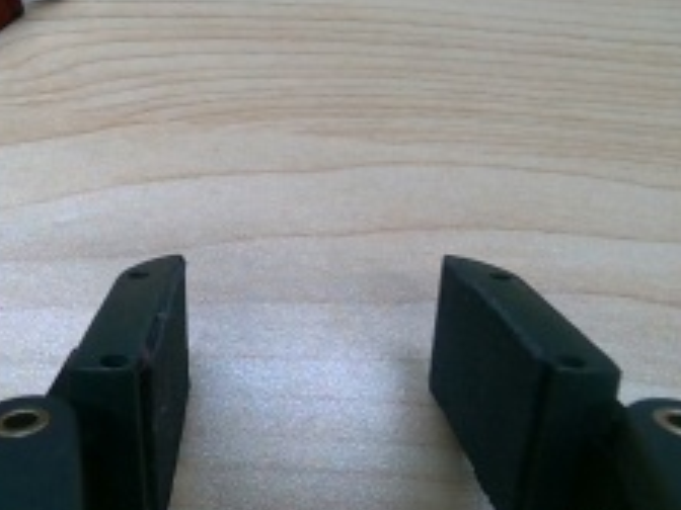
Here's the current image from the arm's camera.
Estimate how far from the lens the spot at 497,201 is.
13.6 cm
How far is the spot at 22,338 from where the picture was taken?
10.8 cm
Can you tell me which is farther away, the spot at 256,423 or the spot at 351,59?
The spot at 351,59
depth check: the spot at 542,335 beyond the spot at 22,229?
No
Find the depth of the spot at 494,338.
8.1 cm
